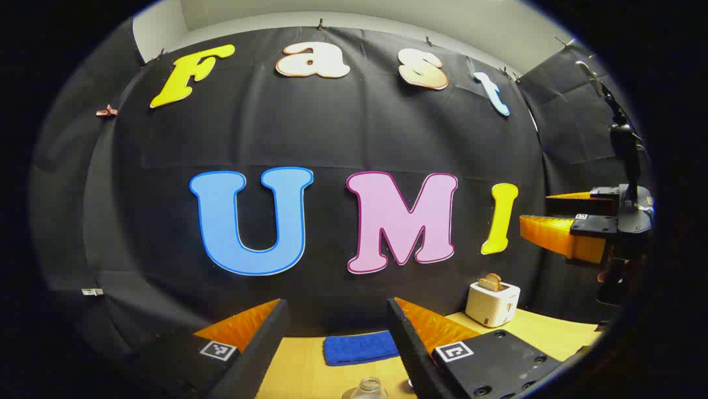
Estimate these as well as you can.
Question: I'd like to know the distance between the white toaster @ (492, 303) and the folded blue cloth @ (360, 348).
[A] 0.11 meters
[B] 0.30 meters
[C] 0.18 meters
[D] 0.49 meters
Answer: [D] 0.49 meters

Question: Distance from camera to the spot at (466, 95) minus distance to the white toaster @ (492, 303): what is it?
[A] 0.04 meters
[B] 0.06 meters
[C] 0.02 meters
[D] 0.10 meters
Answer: [D] 0.10 meters

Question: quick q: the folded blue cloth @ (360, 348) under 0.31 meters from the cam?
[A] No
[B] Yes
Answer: [A] No

